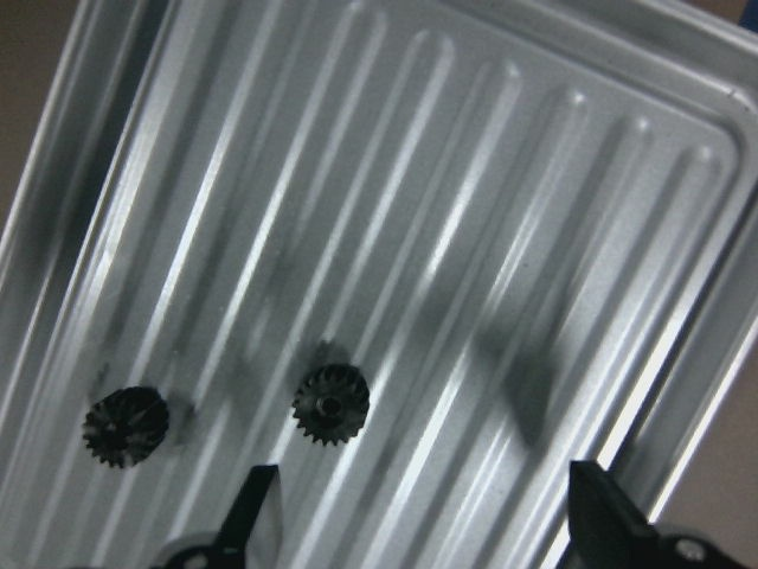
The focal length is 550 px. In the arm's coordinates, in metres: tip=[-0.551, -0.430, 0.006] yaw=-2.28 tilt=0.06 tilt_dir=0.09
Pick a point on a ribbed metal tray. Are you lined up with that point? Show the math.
Ribbed metal tray: pixel (480, 202)
Going straight down, the gripper lands at: (421, 471)
Offset right in the image ≈ 0.019 m
Offset up in the image ≈ 0.081 m
Image right, in the arm's axes = (cos(yaw), sin(yaw)) = (cos(-2.28), sin(-2.28)) = (-0.651, -0.759)
Image up, in the arm's axes = (-sin(yaw), cos(yaw)) = (0.759, -0.651)
Move = offset right × image right + offset up × image up = 0.019 × (-0.651, -0.759) + 0.081 × (0.759, -0.651) = (0.049, -0.067) m
Goal = tip + move = (-0.551, -0.430) + (0.049, -0.067) = (-0.502, -0.497) m
Distance to move = √(0.049² + (-0.067)²) = 0.083 m
Lined up (within 0.02 m)? 0.083 ≥ 0.02, so no
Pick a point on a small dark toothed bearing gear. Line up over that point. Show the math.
Small dark toothed bearing gear: pixel (329, 403)
Going straight down, the gripper lands at: (421, 471)
Offset right in the image ≈ -0.025 m
Offset up in the image ≈ 0.025 m
Image right, in the arm's axes = (cos(yaw), sin(yaw)) = (cos(-2.28), sin(-2.28)) = (-0.651, -0.759)
Image up, in the arm's axes = (-sin(yaw), cos(yaw)) = (0.759, -0.651)
Move = offset right × image right + offset up × image up = -0.025 × (-0.651, -0.759) + 0.025 × (0.759, -0.651) = (0.035, 0.003) m
Goal = tip + move = (-0.551, -0.430) + (0.035, 0.003) = (-0.516, -0.427) m
Distance to move = √(0.035² + 0.003²) = 0.035 m
Lined up already (within 0.02 m)? 0.035 ≥ 0.02, so no
